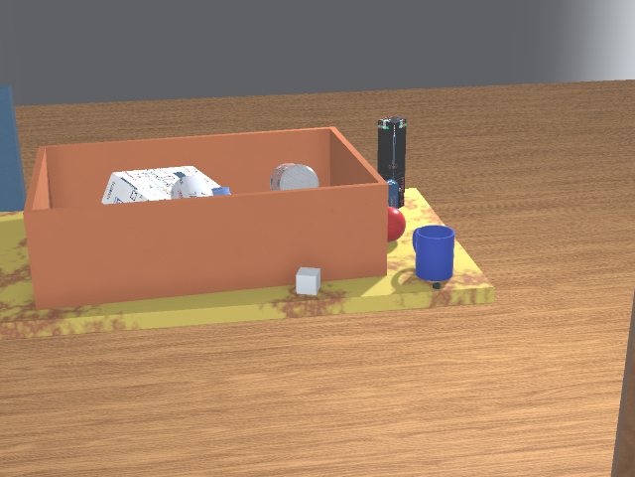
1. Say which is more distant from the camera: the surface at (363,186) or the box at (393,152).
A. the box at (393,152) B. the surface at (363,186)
A. the box at (393,152)
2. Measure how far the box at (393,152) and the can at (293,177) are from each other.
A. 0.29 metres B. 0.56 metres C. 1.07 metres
A. 0.29 metres
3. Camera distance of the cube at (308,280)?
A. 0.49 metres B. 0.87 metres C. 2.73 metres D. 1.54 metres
D. 1.54 metres
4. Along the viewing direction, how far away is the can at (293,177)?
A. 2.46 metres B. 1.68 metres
B. 1.68 metres
